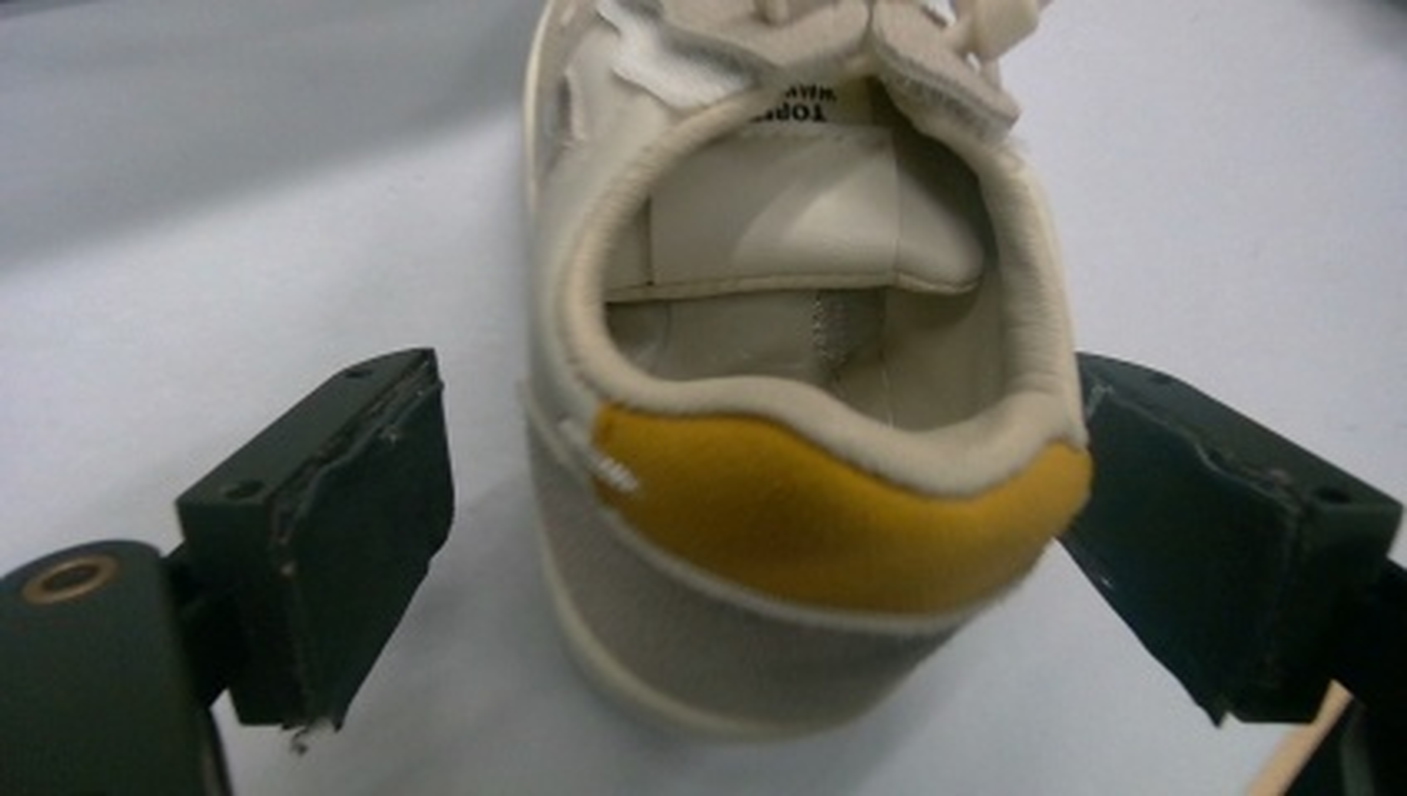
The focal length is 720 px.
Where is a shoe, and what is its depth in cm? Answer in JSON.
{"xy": [804, 389], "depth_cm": 5.8}
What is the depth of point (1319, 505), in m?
0.06
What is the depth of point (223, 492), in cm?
6.4
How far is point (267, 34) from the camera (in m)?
0.15
